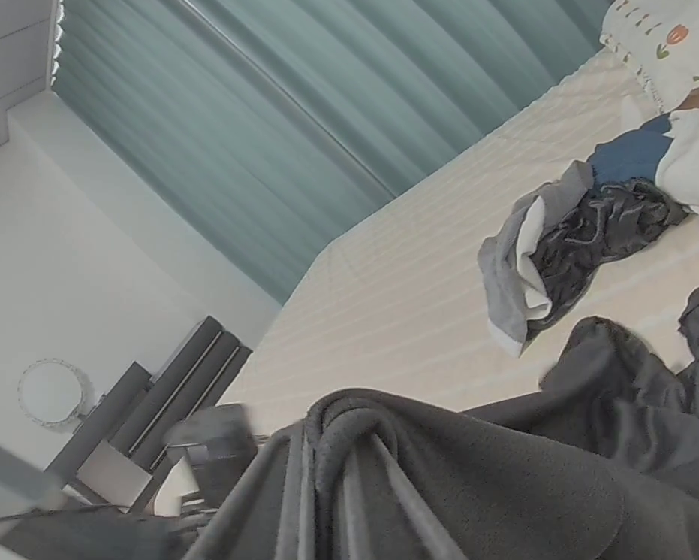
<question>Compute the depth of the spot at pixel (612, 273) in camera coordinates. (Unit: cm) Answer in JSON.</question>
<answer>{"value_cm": 50.8}</answer>
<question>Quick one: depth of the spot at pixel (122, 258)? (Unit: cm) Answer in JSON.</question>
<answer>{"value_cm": 289.0}</answer>
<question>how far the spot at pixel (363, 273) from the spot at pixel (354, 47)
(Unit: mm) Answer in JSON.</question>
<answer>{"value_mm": 1047}</answer>
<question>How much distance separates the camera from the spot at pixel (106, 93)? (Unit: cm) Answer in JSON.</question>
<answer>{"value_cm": 232.9}</answer>
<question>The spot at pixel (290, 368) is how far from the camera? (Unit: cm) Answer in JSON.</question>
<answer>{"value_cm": 121.3}</answer>
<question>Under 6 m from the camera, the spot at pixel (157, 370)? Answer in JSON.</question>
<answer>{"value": true}</answer>
